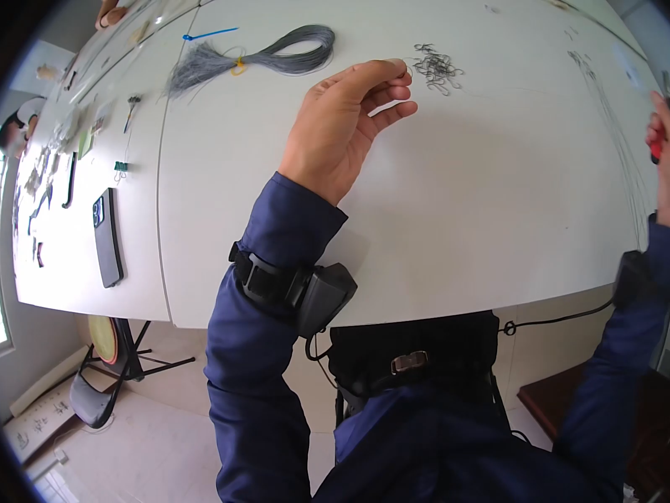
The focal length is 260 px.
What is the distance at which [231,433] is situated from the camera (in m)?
0.178

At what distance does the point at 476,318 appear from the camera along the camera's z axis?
40.9 cm

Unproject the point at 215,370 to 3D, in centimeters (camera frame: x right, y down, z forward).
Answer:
(-11.6, 11.0, 20.6)

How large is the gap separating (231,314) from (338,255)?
0.117 m

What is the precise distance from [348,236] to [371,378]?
10.70 inches

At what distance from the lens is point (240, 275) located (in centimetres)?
19.9

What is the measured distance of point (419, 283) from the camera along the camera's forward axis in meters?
0.242

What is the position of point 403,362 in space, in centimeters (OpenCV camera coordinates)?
(10.9, 18.0, 37.8)

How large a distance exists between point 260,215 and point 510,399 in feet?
4.863

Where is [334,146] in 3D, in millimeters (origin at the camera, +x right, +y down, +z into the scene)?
(-2, -72, 166)

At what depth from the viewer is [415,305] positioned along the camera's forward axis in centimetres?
24.6

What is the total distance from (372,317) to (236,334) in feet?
0.447

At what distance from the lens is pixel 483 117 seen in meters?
0.220

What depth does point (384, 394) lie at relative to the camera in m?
0.340

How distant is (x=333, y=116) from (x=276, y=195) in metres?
0.066

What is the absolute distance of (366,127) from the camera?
0.212 meters

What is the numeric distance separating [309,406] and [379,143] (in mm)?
1685

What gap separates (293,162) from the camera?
0.168 metres
